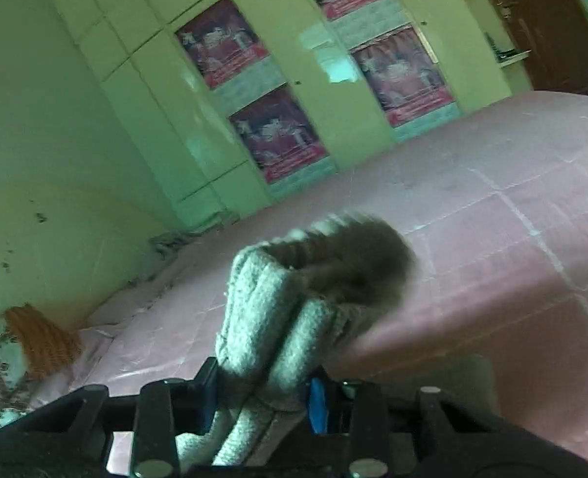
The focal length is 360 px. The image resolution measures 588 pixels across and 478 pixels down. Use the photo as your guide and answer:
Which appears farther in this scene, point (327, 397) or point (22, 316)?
point (22, 316)

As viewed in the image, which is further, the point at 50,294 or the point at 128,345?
the point at 50,294

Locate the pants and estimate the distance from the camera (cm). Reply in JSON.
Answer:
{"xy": [272, 318], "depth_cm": 12.7}

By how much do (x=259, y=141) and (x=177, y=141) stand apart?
500 millimetres

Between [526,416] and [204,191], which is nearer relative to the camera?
[526,416]

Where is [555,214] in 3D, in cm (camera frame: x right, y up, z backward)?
(33.7, 4.1, -38.3)

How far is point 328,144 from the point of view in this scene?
1950 mm

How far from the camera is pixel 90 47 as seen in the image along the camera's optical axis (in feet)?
6.068

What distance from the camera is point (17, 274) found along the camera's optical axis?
106.9 cm

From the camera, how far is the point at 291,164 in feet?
6.646

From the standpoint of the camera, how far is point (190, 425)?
94 millimetres

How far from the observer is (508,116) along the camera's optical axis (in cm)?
89.2

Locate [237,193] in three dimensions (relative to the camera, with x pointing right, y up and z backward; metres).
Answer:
(-0.327, 0.271, -2.142)

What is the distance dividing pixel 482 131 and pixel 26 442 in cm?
106.7

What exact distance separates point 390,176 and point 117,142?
66.65 inches

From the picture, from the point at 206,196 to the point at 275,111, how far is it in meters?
0.669

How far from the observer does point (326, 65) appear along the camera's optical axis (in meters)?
1.779

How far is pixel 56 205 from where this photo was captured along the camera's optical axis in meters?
1.379
